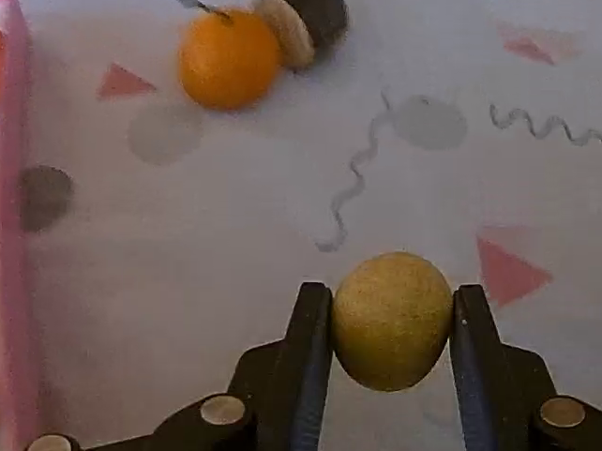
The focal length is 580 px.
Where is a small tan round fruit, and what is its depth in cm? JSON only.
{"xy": [390, 313], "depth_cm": 10.6}
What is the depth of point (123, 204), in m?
0.18
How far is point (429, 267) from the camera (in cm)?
11.6
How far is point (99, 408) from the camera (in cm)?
13.4
